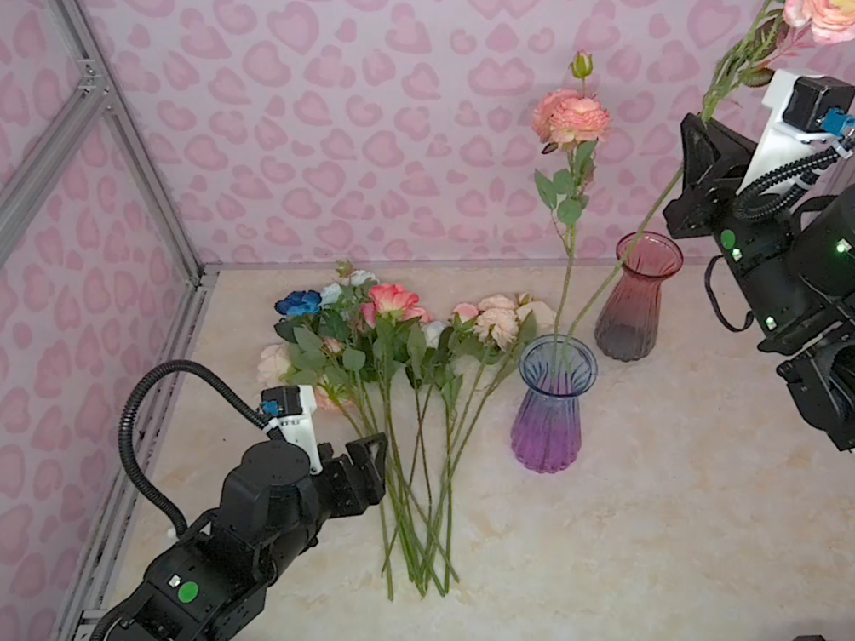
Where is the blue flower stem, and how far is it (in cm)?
(295, 302), 104.5 cm
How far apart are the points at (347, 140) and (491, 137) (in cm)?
24.0
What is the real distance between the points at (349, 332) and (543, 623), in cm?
53.5
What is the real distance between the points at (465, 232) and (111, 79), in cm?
62.2
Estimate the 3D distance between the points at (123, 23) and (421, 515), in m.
0.822
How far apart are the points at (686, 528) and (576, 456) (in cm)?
18.1
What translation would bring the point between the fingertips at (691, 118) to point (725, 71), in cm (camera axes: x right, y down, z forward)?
1.1, -2.3, -4.5
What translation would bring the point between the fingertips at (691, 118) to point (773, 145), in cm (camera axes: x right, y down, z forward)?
2.6, 4.8, -9.3
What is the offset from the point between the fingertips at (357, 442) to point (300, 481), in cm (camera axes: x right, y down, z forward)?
-1.1, -0.9, -21.3
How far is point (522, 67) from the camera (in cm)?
97.4
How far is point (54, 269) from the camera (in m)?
0.881
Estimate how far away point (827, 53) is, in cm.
95.1
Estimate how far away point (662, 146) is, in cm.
55.2
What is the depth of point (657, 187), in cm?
114.4
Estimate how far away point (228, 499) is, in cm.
51.5
